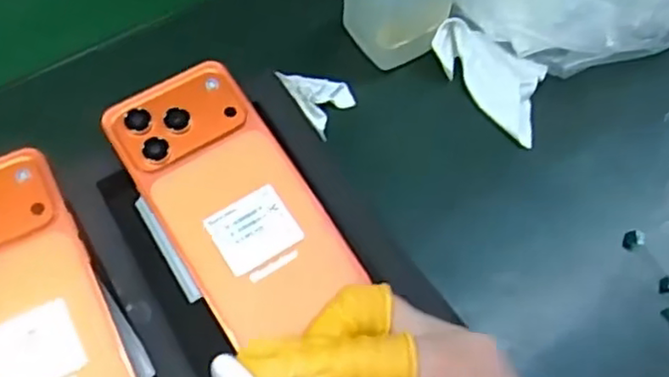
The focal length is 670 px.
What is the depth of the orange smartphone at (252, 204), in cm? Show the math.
Edge pixels: (157, 84), (306, 327)
True size parallel to the image plane ≈ 15.1 cm
Size in pixels = √((306 − 157)² + (327 − 84)²) = 285 px
Distance from the camera = focal length × true size / size in pixels = 670 × 15.1 / 285 = 35.5 cm
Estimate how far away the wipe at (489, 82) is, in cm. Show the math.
Edge pixels: (431, 43), (532, 130)
True size parallel to the image plane ≈ 8.5 cm
Size in pixels = √((532 − 431)² + (130 − 43)²) = 133 px
Distance from the camera = focal length × true size / size in pixels = 670 × 8.5 / 133 = 42.8 cm
